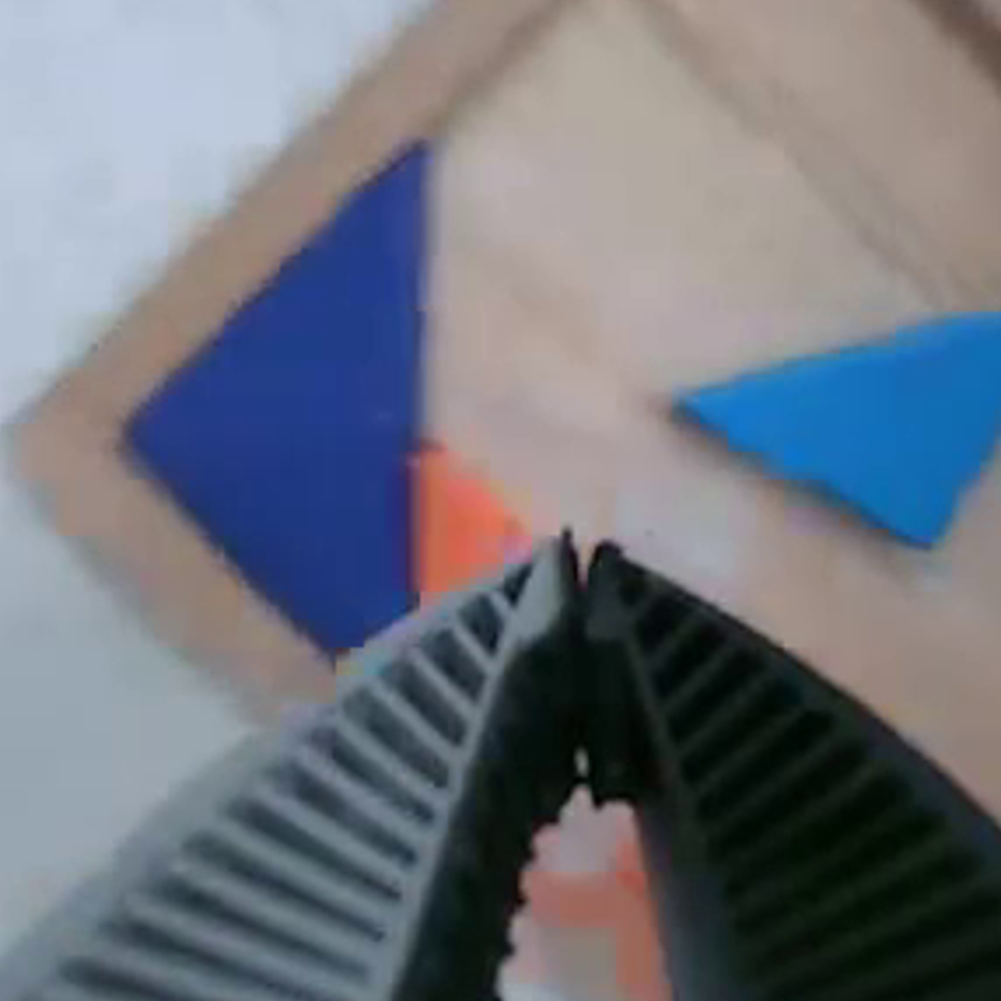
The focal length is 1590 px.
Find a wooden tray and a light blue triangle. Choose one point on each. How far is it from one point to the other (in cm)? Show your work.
Wooden tray: pixel (761, 99), depth ≈ 16.8 cm
Light blue triangle: pixel (887, 425), depth ≈ 17.1 cm
Gap across the image ≈ 3.7 cm
Depth gap = 17.1 - 16.8 = 0.3 cm
Straight-line distance = sqrt(gap across the image^2 + depth gap^2) = sqrt(3.7^2 + 0.3^2) = 3.7 cm
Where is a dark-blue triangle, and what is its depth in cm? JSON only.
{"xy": [278, 435], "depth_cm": 17.6}
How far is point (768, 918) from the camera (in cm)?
9.4
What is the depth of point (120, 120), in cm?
17.7
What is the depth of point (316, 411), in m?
0.175
